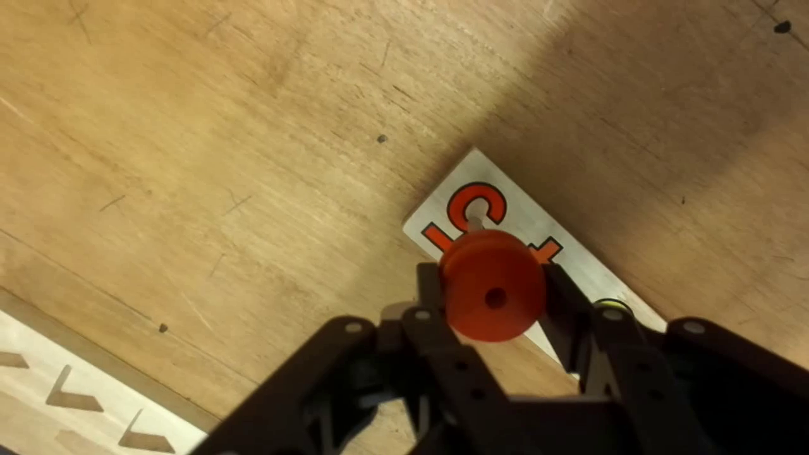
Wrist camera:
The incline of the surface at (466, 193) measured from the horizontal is 3°.
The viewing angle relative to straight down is 19°.
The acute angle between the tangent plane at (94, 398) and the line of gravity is 88°.
